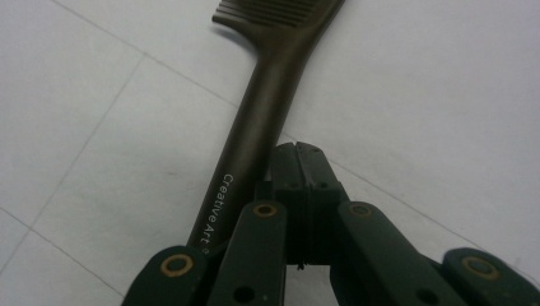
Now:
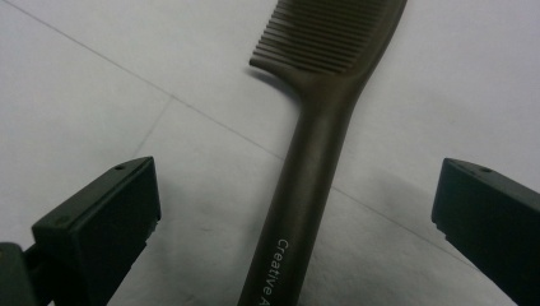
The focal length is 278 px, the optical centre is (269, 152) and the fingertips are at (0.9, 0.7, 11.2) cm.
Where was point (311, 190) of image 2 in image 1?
[258, 130]
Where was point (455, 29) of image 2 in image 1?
out of view
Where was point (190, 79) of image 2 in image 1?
[161, 37]
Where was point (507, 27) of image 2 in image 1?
out of view
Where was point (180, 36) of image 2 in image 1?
out of view
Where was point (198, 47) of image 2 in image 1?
[168, 7]
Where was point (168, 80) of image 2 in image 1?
[141, 39]
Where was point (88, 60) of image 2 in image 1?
[71, 22]
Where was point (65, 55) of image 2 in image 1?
[51, 18]
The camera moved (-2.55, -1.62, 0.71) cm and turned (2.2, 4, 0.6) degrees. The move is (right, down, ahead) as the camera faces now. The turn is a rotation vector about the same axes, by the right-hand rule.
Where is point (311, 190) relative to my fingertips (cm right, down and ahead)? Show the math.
Match in image 1: (258, 130)
Lens distortion: small
Corrected for the turn = (258, 130) rotated by (-2.2, -4, -0.6) degrees = (238, 141)
Shift in x = 238 - 311 = -73 px
Pixels from centre = 238 - 269 = -31 px
Depth = (focal length * move right - pixels from centre * move ahead) / shift = (278 * (-2.55) - (-31) * 0.71) / (-73) = (-708.9 - (-22.01)) / (-73) = -686.89 / (-73) = 9.4 cm
Right of the camera = (x - centre x) * depth / focal length = (311 - 269) * 9.4 / 278 = 1.4 cm
Down from the camera = (y - centre y) * depth / focal length = (190 - 152) * 9.4 / 278 = 1.3 cm
Offset = (right, down, depth) - fingertips = (1.4, 1.3, 9.4) - (0.9, 0.7, 11.2) = (0.5, 0.6, -1.8) cm
Between the fingers? yes
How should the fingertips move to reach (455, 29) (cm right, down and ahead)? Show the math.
Match in image 1: out of view, so can't triangulate
Depth ≈ 12.0 cm
Right of the camera = (x - centre x) * depth / focal length = (455 - 269) * 12.0 / 278 = 8.0 cm
Down from the camera = (y - centre y) * depth / focal length = (29 - 152) * 12.0 / 278 = -5.3 cm
Offset = (right, down, depth) - fingertips = (8.0, -5.3, 12.0) - (0.9, 0.7, 11.2) = (7.1, -6.0, 0.8) cm
Between the fingers? no
